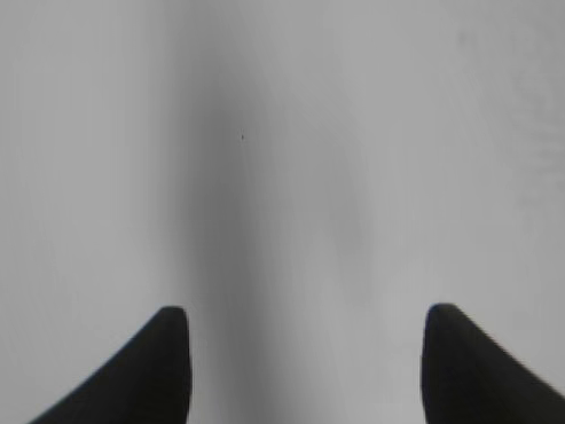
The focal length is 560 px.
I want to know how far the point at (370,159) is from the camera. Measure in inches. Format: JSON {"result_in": 15.7}
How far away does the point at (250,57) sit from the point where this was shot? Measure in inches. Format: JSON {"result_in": 16.3}
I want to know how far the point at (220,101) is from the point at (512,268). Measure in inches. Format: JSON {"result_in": 9.3}
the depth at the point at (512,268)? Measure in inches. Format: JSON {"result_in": 15.2}
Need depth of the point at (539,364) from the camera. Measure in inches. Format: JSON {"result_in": 15.0}
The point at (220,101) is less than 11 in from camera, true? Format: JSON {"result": false}
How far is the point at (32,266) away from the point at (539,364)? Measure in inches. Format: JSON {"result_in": 14.3}
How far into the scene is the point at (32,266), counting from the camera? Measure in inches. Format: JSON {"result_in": 16.7}
